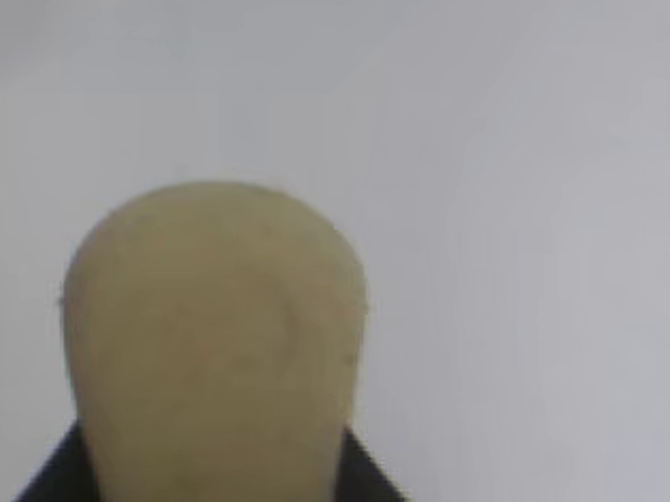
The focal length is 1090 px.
(1) How far is it from the point at <662, 258> over to the point at <503, 379> (centimeters)? Reply in plain English.
Solution: ~5.2 cm
(2) Give me the depth of the point at <503, 379>. Answer in centimeters. Reply in plain English.
Solution: It's about 30.7 cm away.
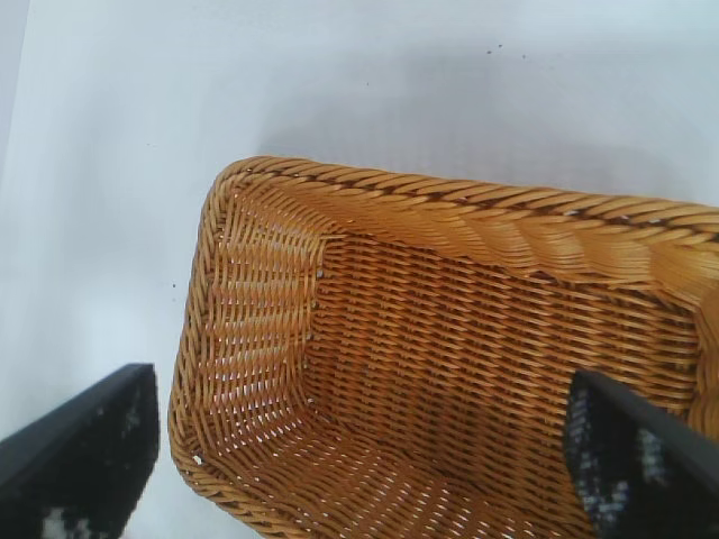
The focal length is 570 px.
(3) How far is it from the point at <238, 28> over to the point at <560, 473> (centimeters)? Reply in plain English.
Solution: ~32.3 cm
(4) Give me the depth of the point at <454, 323>. Answer in centimeters. Reply in plain English.
Solution: It's about 28.3 cm away.
